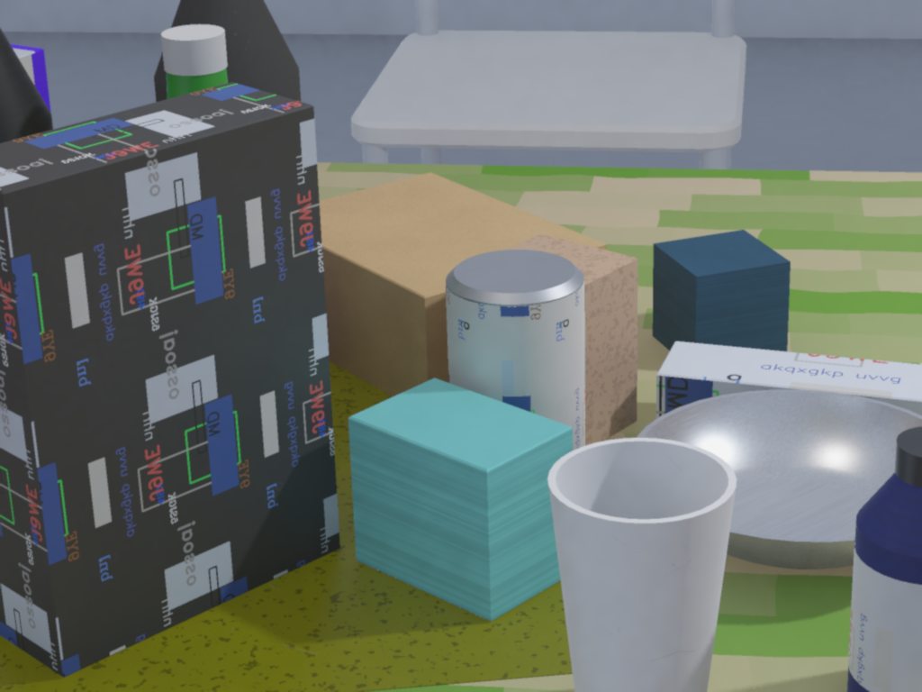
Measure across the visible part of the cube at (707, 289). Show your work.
Actual span ≈ 8.0 cm
Edges: (653, 289), (789, 291)
Span in pixels = √((789 - 653)² + (291 - 289)²) = 136 px
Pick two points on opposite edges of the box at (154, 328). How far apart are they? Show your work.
Actual span ≈ 23.1 cm
Edges: (141, 106), (172, 626)
Span in pixels = √((172 - 141)² + (626 - 106)²) = 521 px
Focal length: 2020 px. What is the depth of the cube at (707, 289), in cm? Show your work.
Distance = focal length × actual span / span in pixels = 2020 × 8.0 / 136 = 118.8 cm
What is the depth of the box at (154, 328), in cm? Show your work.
Distance = focal length × actual span / span in pixels = 2020 × 23.1 / 521 = 89.6 cm
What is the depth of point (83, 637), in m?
0.871
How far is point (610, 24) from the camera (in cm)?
438.1
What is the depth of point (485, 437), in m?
0.902
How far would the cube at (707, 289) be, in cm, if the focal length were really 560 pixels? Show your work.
Distance = focal length × actual span / span in pixels = 560 × 8.0 / 136 = 32.9 cm
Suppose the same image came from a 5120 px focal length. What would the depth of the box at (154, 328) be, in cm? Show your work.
Distance = focal length × actual span / span in pixels = 5120 × 23.1 / 521 = 227.0 cm
